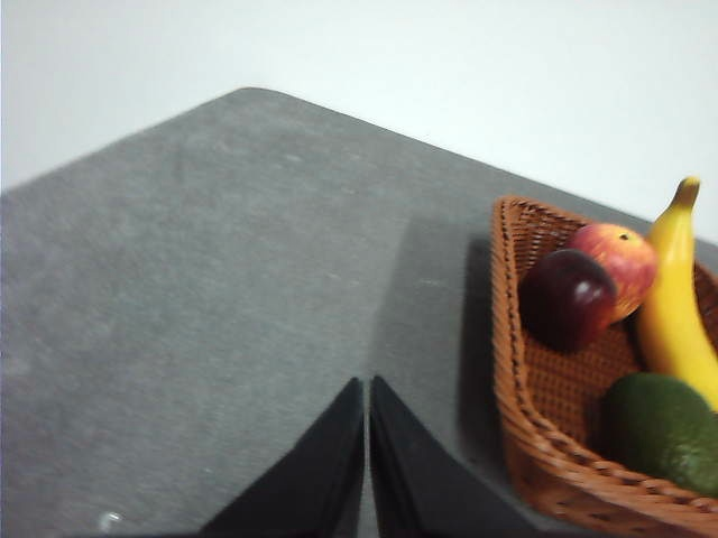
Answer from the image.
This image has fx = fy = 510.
How far across, left or right, is the apple at column 614, row 256 from the jaws? Reply in plain English.
=> Best guess: 17.8cm right.
Where's the avocado at column 664, row 432 relative to you, gripper frame, all three ways? Reply in plain English.
=> You'd move 14.0cm right, 8.6cm down and 9.6cm forward.
Suppose you drive the end effector forward by 13cm. Would you still come up short of the apple at column 614, row 256? Reply YES or NO.
=> YES
What is the projected distance from the fingertips to the dark fruit at column 565, row 298 along the approach direction? Reply in plain English.
=> Something like 20.1cm.
What's the camera depth reading for the banana at column 675, row 298? Reply in plain English.
=> 37.9cm, roughly.
Please report the left/right offset of the banana at column 675, row 298 from the gripper. Reply in plain English.
=> Approximately 22.7cm right.
